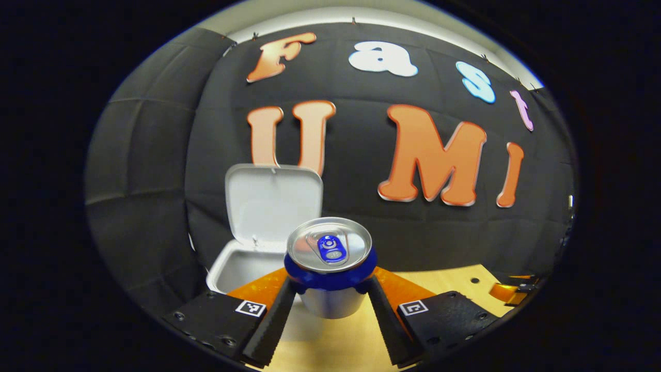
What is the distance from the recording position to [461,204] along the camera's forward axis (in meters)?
0.448

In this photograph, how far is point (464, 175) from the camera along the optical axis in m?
0.418

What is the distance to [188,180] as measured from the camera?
560 mm

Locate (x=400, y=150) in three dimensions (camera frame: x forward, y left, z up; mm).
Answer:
(453, -213, 132)

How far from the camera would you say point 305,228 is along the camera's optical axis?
123 millimetres

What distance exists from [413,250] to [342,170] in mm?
445

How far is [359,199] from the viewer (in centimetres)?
53.1

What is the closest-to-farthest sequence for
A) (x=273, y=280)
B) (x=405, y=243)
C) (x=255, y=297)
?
(x=255, y=297) → (x=273, y=280) → (x=405, y=243)

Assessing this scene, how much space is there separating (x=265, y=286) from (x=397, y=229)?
527 millimetres

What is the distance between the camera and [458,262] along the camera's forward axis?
0.513 m

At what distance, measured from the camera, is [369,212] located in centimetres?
53.7

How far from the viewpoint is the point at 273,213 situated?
0.379 m

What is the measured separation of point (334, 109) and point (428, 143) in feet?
1.035

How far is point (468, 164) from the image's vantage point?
403 mm

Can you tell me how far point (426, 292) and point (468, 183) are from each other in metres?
0.541

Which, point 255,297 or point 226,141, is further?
point 226,141

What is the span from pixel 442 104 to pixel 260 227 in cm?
69.8

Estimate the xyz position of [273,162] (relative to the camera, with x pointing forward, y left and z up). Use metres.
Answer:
(0.571, 0.205, 0.111)

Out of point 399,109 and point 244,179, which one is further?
point 399,109

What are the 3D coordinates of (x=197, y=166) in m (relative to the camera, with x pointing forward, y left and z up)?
(0.557, 0.596, 0.118)

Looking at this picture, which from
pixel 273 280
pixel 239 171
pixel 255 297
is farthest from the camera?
pixel 239 171

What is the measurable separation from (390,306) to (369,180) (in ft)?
1.499

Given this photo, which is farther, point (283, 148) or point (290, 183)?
point (283, 148)
